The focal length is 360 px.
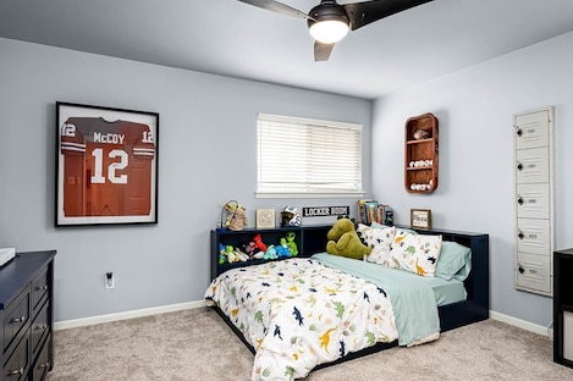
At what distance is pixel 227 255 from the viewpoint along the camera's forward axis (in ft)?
13.0

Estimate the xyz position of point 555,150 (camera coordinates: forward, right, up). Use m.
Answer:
(3.03, 2.33, 0.34)

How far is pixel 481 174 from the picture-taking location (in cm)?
366

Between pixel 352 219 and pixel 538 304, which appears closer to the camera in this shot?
pixel 538 304

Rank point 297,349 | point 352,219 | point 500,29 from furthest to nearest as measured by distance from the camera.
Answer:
point 352,219, point 500,29, point 297,349

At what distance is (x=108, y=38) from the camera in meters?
3.23

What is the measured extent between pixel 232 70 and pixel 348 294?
2.64 metres

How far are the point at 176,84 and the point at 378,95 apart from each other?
8.66 feet

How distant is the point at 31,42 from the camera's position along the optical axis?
3363 mm

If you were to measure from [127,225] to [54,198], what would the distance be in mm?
659

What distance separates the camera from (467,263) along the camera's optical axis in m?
3.40

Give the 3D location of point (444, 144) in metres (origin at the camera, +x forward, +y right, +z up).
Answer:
(4.08, 1.82, 0.52)

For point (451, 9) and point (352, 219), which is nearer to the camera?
point (451, 9)

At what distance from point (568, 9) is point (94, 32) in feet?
12.1

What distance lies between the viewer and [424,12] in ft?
8.73

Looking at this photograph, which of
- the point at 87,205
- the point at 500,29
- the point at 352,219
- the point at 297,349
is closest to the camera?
the point at 297,349

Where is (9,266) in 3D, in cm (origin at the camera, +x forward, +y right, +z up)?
(218, -160, -44)

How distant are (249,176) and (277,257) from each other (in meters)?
1.00

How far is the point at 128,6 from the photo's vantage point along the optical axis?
2.68 meters

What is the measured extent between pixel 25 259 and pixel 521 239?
396 cm

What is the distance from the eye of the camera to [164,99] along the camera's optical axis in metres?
3.90

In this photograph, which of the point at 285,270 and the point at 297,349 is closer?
the point at 297,349

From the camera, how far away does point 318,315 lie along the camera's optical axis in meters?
2.56
